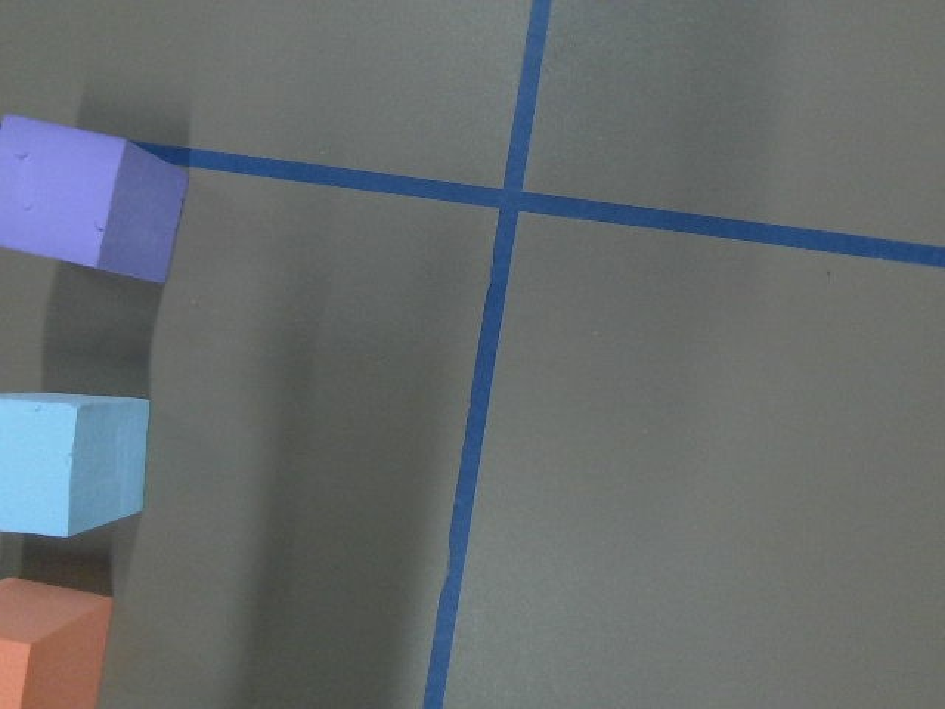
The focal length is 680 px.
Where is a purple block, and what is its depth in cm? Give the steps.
Pixel: (90, 200)
Edges: (70, 261), (98, 135)
Span in the image = sqrt((98 - 70)**2 + (261 - 135)**2) = 129 px
Physical span ~ 5.9 cm
Depth = focal length * physical span / span in the image = 680 * 5.9 / 129 = 31.1 cm
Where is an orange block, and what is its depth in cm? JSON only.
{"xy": [53, 628], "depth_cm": 32.3}
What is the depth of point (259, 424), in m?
0.362
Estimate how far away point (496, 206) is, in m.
0.357
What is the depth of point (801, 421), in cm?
34.5
